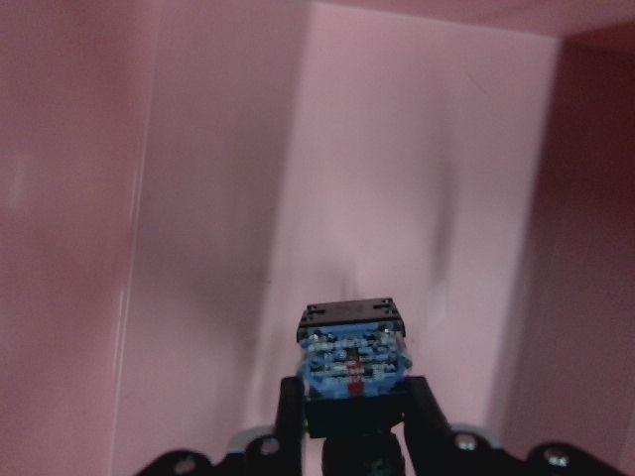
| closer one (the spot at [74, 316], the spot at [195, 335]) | spot at [74, 316] |
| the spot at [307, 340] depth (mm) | 146 |
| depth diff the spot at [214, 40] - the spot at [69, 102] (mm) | 36 |
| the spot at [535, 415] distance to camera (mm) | 202 |
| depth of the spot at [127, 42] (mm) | 182 |
